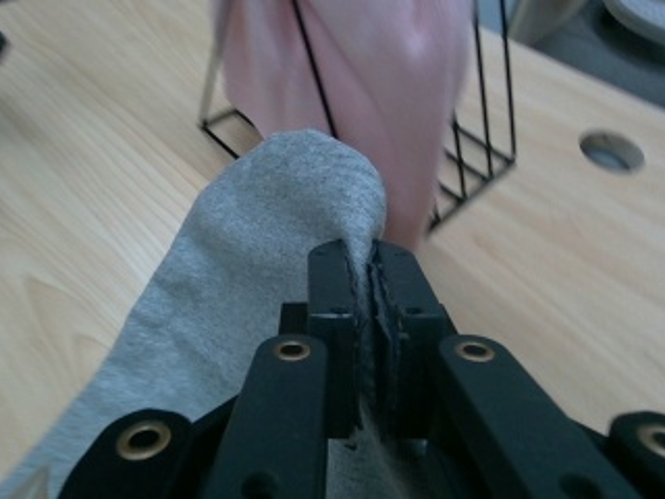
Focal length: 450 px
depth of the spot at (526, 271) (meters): 0.293
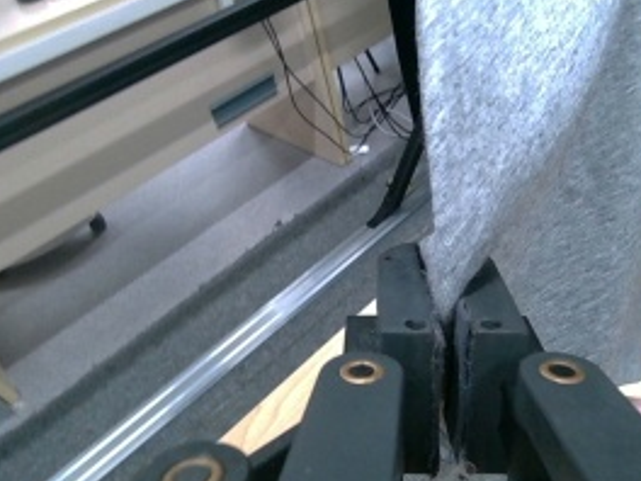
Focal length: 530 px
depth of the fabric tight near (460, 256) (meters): 0.091
